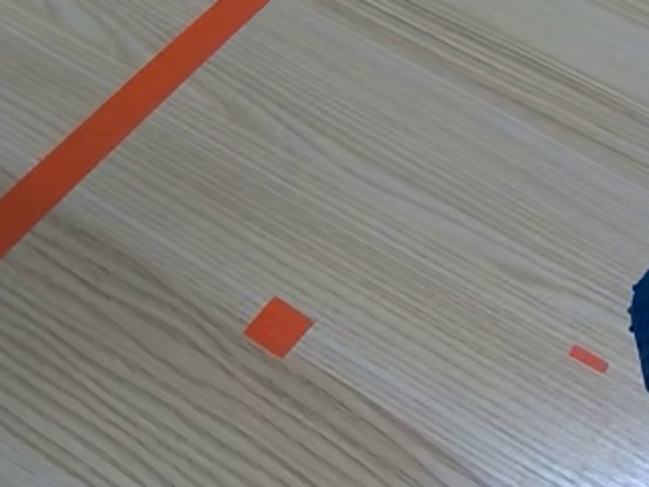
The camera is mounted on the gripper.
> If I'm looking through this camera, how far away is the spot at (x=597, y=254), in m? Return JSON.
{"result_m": 0.329}
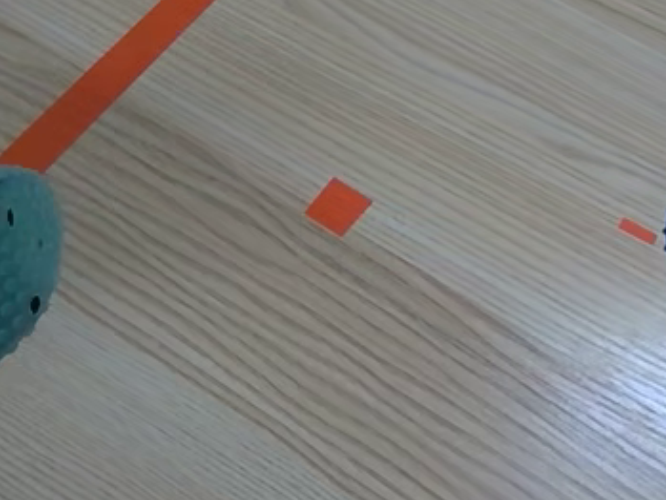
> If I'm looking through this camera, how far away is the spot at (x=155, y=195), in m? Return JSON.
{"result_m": 0.303}
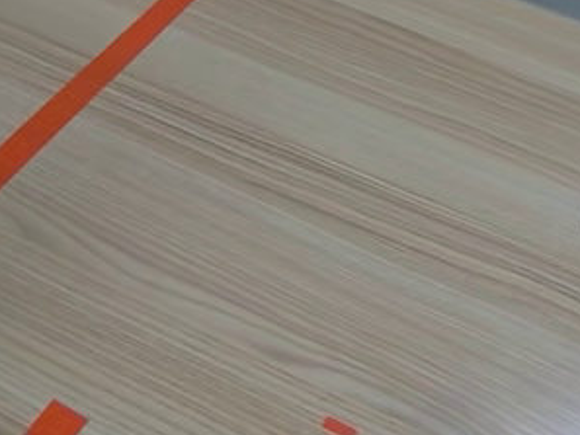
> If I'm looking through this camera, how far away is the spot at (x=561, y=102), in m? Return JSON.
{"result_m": 0.464}
